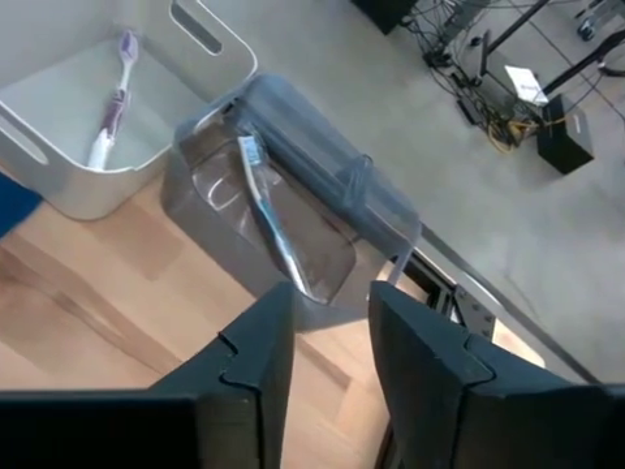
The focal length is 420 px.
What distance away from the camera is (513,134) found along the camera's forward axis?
9.297 ft

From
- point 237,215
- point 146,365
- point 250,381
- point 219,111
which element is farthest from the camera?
point 237,215

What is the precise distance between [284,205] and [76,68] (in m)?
0.22

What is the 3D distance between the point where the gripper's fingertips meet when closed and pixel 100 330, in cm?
23.2

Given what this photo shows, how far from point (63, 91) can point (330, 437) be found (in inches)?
13.81

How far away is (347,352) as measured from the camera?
0.38 m

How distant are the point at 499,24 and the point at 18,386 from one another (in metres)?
3.77

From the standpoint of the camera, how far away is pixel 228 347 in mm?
70

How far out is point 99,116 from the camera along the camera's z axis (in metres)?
0.35

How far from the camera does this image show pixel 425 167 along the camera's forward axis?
2214mm

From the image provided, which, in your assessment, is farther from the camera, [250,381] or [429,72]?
[429,72]

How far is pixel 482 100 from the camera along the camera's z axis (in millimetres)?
2839

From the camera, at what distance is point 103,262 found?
301 mm

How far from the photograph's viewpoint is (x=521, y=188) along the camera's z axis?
2649mm

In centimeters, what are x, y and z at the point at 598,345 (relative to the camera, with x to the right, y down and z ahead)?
(152.6, 59.5, 229.6)

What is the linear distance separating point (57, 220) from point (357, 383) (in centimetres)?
27.0

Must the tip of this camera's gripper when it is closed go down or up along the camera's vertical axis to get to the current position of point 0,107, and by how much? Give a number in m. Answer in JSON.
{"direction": "up", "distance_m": 0.091}

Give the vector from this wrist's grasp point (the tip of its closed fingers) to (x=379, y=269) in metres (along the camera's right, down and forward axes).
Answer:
(0.060, 0.017, 0.323)

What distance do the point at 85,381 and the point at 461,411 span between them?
26.9 cm

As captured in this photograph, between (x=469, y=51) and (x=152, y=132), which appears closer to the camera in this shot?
(x=152, y=132)

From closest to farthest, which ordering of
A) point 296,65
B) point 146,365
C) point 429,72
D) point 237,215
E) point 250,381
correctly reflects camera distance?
point 250,381 → point 146,365 → point 237,215 → point 296,65 → point 429,72

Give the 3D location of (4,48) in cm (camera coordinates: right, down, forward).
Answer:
(-21.8, -13.1, 29.0)

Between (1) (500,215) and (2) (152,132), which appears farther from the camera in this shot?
(1) (500,215)

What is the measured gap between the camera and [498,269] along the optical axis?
214.1 centimetres

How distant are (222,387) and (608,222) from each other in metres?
3.72

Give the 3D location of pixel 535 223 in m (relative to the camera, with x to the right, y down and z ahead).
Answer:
(1.323, -0.066, 2.544)

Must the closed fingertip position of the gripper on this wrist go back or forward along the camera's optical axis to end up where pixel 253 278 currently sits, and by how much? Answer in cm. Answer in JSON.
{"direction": "forward", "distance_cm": 22.3}
